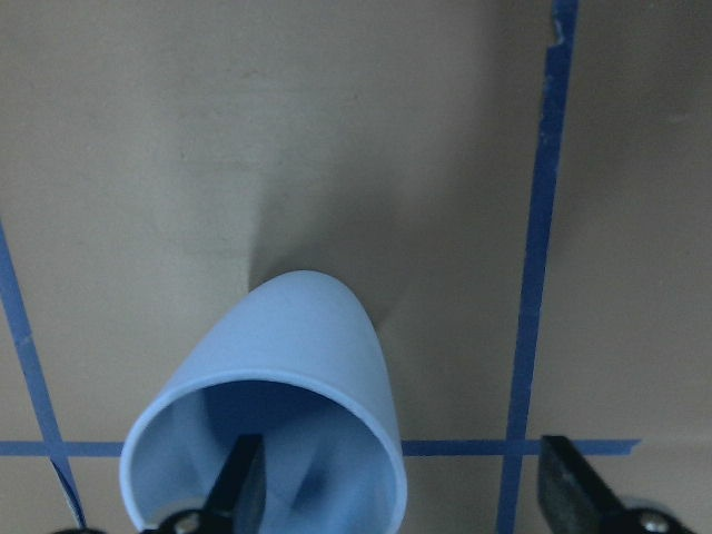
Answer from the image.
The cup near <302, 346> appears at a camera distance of 0.154 metres.
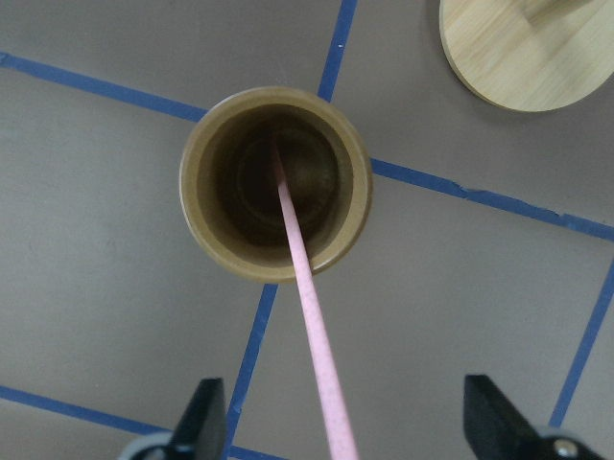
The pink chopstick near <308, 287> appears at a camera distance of 0.176 metres.
